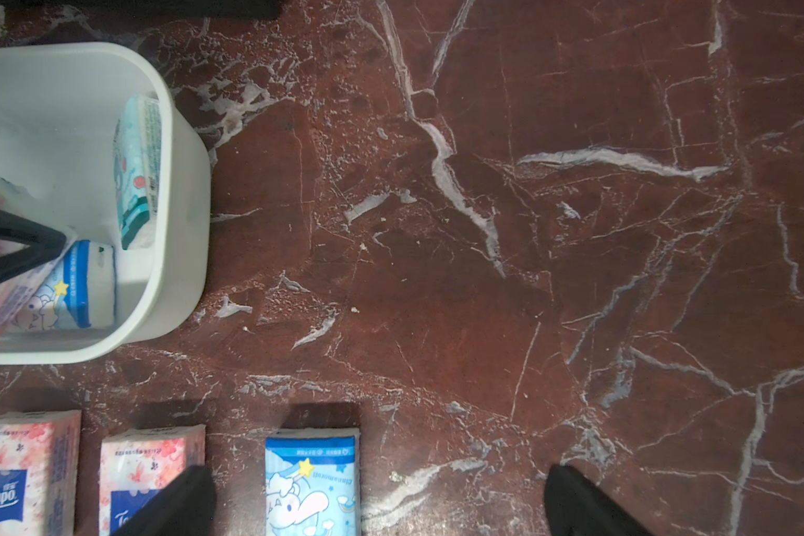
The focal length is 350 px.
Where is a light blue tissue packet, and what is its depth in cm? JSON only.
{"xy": [311, 466], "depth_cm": 19.9}
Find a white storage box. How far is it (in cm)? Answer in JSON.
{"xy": [19, 110], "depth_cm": 23.7}
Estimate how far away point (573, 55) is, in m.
0.244
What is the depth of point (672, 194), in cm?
22.9
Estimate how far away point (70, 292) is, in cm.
21.7
